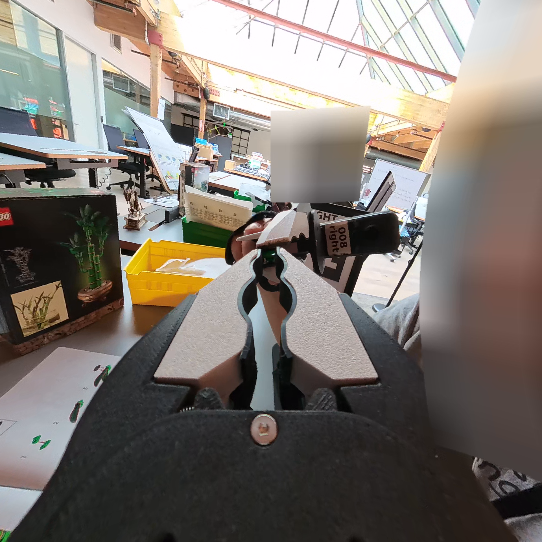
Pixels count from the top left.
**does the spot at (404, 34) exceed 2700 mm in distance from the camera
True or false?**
True

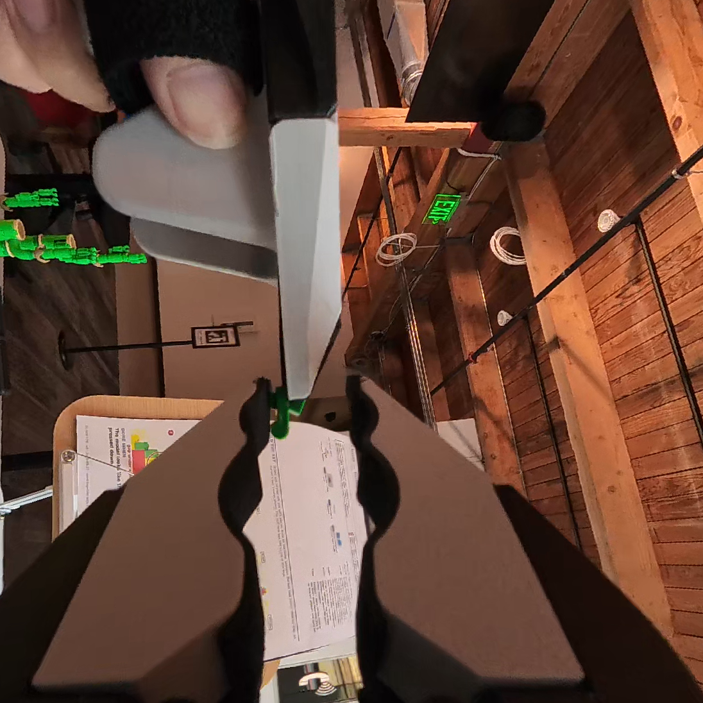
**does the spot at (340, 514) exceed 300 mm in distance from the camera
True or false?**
True

